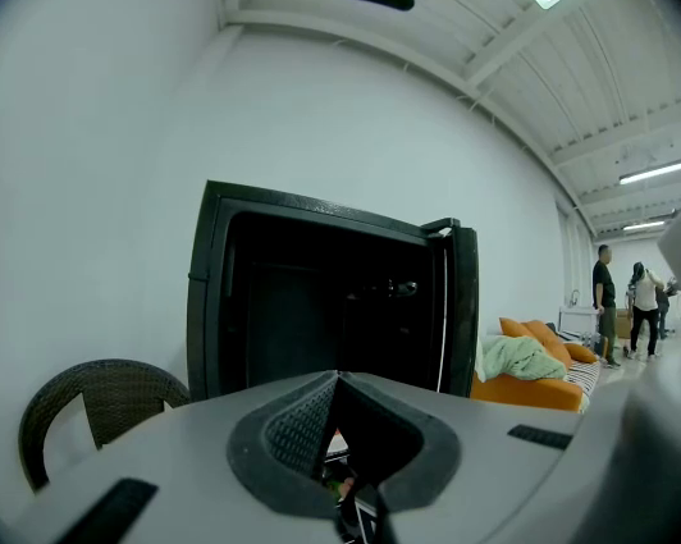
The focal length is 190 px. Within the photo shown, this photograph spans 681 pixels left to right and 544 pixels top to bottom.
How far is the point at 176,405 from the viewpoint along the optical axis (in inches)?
14.85

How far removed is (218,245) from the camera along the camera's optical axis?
18.7 cm

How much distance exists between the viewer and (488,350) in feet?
3.03

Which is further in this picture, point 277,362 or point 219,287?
point 277,362

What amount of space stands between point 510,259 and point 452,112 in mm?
1296

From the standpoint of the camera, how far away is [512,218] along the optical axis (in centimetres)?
131.7

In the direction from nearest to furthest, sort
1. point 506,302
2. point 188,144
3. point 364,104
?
point 188,144, point 364,104, point 506,302

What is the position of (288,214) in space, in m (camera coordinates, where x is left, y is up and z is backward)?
(0.062, 0.070, -0.224)

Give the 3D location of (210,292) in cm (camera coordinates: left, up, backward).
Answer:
(13.7, -2.1, -18.0)

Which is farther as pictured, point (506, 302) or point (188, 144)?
point (506, 302)

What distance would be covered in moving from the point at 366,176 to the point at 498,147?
1672 millimetres

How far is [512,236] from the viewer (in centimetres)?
129.1

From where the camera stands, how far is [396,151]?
3.182 ft

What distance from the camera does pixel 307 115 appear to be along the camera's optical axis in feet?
2.73

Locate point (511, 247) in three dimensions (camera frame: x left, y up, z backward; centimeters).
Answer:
(-138.1, 20.4, -126.9)

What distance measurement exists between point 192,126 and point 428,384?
1298 mm

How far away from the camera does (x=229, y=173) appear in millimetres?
709

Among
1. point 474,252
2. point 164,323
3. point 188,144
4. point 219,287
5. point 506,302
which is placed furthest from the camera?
point 506,302

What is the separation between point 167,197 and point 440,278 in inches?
39.60

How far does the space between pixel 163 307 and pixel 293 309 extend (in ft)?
1.88

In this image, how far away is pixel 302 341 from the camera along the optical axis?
513 mm

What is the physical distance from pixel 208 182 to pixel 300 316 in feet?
1.33

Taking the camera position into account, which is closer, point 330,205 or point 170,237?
point 330,205
